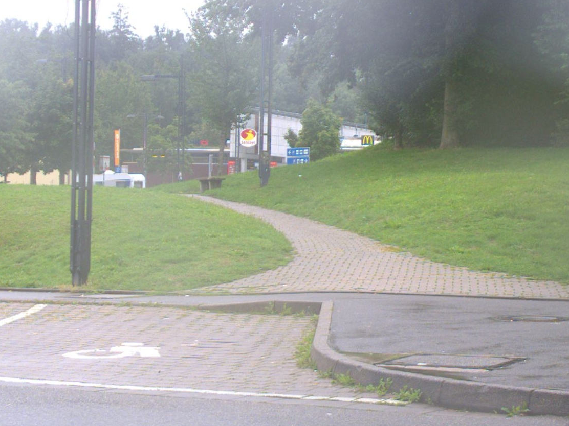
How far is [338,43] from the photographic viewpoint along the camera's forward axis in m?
56.1

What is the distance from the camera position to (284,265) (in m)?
24.3

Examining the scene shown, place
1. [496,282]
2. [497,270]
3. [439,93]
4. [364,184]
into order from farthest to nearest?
[439,93] → [364,184] → [497,270] → [496,282]

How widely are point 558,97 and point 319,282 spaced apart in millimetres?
27327

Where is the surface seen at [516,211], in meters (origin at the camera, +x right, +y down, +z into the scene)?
(3.88, -0.03, 29.54)

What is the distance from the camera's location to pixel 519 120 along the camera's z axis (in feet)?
163

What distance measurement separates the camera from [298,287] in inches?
861

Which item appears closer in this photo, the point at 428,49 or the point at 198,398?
the point at 198,398

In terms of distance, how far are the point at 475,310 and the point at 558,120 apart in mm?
31844

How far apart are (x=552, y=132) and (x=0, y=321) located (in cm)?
3236

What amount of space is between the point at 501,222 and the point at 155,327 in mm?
11742

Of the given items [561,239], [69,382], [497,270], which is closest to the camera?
[69,382]

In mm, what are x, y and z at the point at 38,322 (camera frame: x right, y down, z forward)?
(-2659, 1173, 18901)

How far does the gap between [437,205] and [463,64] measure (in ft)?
47.7

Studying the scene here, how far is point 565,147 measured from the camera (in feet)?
141

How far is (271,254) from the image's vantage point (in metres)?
25.2

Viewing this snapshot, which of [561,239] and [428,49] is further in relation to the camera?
[428,49]

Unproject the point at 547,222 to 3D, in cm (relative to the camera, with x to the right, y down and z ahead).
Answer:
(426, 16, 2854)

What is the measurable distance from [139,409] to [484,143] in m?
39.8

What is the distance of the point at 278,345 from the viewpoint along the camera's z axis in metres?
16.3

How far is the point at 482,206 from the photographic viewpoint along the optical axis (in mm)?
30404

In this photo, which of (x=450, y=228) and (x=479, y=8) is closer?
(x=450, y=228)

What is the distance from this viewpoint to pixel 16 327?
1829 cm
